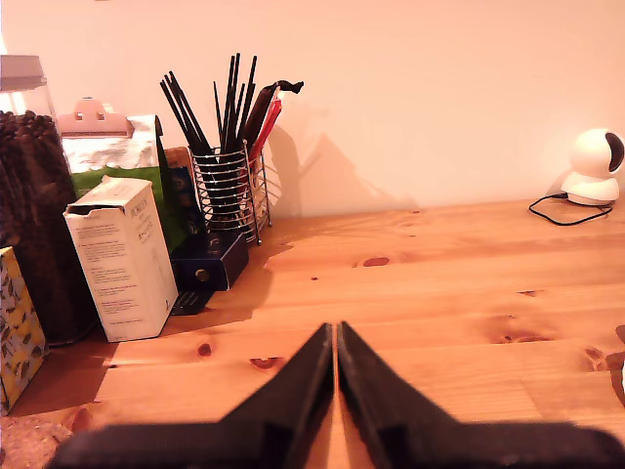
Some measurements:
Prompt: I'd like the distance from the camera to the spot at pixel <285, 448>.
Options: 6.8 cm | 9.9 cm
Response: 6.8 cm

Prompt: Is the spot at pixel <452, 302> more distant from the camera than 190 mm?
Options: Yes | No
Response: Yes

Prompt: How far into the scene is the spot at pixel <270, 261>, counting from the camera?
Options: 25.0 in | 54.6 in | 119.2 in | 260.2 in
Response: 25.0 in

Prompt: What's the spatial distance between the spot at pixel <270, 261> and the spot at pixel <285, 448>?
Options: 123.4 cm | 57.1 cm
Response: 57.1 cm

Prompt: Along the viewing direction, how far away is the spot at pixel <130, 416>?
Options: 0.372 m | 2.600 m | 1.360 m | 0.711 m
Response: 0.372 m

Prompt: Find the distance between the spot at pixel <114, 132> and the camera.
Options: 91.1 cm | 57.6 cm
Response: 57.6 cm

